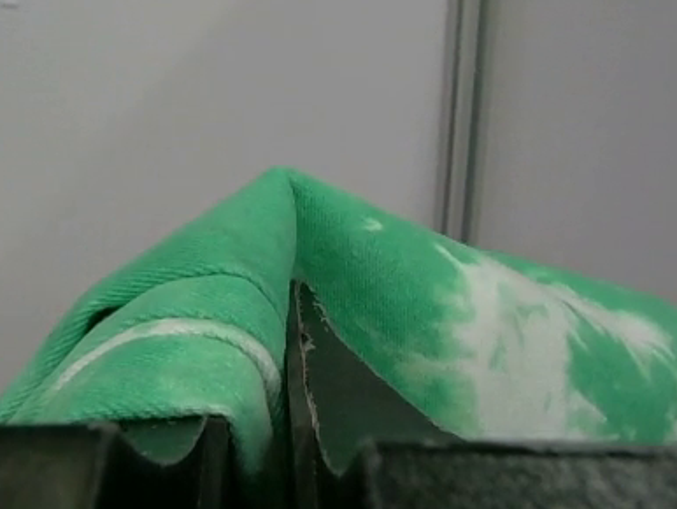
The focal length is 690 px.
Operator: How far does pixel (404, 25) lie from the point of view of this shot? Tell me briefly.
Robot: From the lens, pixel (404, 25) is about 53.5 centimetres away.
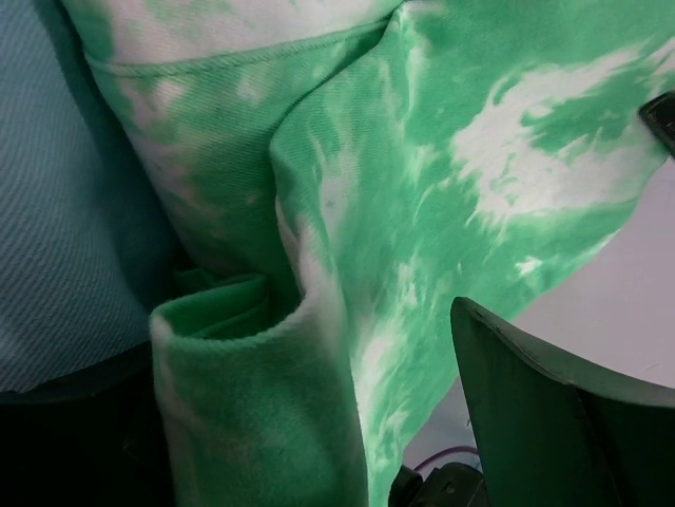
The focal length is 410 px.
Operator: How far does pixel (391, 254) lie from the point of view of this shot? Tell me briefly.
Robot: From the lens, pixel (391, 254) is about 15.8 centimetres away.
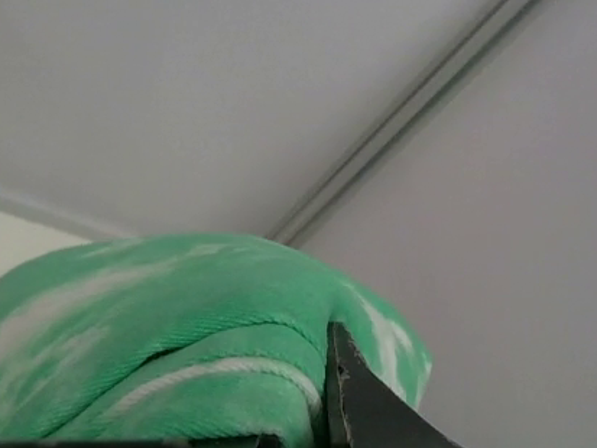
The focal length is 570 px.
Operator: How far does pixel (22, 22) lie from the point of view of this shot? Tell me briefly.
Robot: From the lens, pixel (22, 22) is about 51.2 centimetres away.
